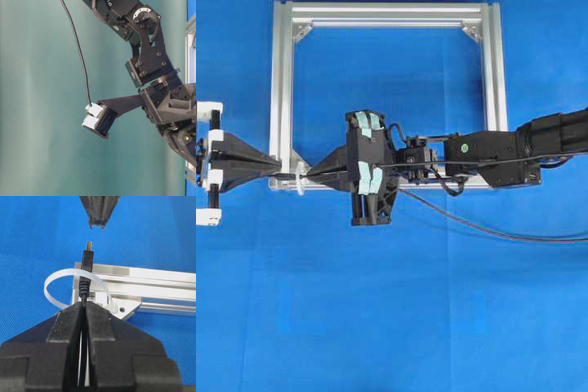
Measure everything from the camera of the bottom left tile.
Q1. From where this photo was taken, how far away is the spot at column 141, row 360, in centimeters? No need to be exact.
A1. approx. 8 centimeters

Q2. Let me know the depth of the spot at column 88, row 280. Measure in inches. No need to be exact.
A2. approx. 6 inches

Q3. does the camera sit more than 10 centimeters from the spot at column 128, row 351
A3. no

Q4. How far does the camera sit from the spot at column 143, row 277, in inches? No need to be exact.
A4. approx. 9 inches

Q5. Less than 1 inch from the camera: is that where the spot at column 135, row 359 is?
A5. no

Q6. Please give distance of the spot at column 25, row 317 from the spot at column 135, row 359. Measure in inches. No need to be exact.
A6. approx. 6 inches

